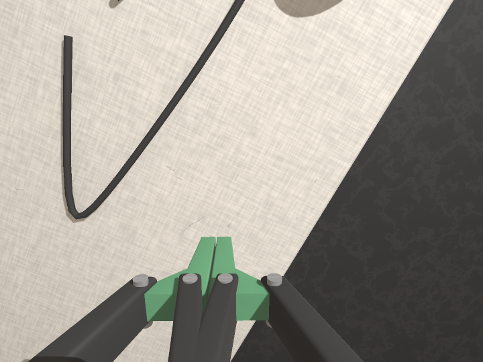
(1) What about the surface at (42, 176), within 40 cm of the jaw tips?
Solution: Yes.
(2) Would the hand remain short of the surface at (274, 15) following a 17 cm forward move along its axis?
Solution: No.
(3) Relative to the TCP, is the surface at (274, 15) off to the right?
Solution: Yes.
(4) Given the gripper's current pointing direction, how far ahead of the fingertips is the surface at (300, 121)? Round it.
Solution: Approximately 0.12 m.
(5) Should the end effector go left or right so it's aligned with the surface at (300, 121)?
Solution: Right.
